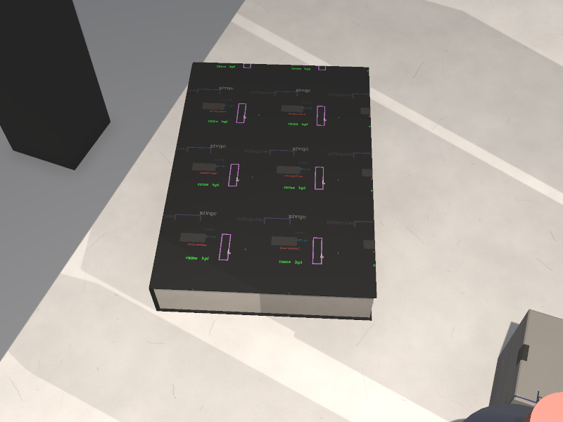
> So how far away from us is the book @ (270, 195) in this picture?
It's about 51.5 cm away.
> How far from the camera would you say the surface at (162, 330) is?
The camera is 48.8 cm from the surface at (162, 330).
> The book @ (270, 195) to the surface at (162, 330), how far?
Around 13.1 cm, point to point.
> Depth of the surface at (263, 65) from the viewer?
About 60.1 cm.
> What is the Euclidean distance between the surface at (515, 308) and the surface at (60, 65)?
They're about 116.3 cm apart.
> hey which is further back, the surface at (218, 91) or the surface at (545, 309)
The surface at (218, 91), it's more distant.
